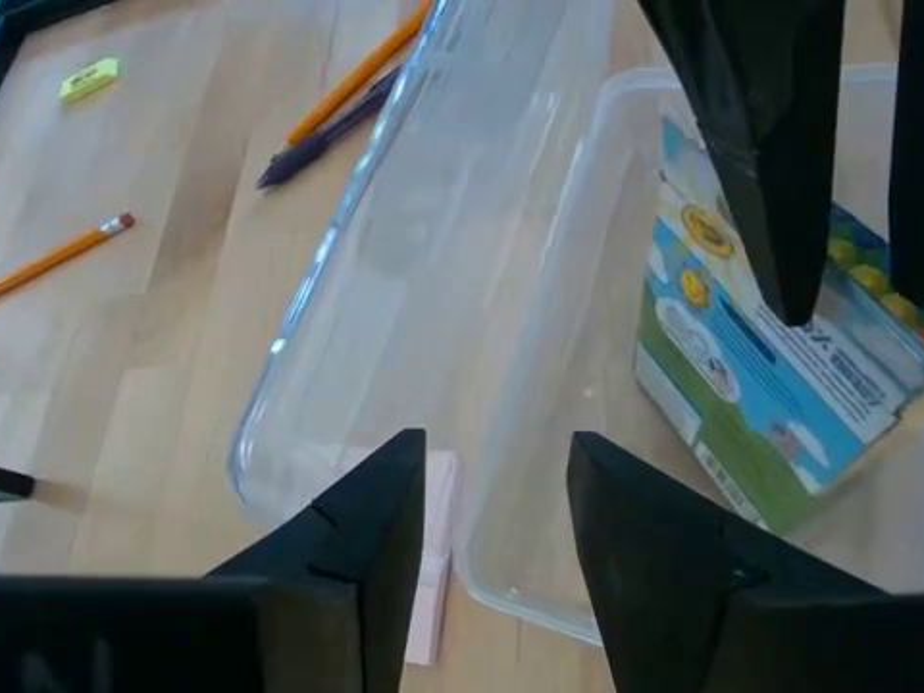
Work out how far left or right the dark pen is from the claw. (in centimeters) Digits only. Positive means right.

-9.5

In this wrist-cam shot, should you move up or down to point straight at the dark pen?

up

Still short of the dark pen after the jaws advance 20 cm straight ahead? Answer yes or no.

Yes.

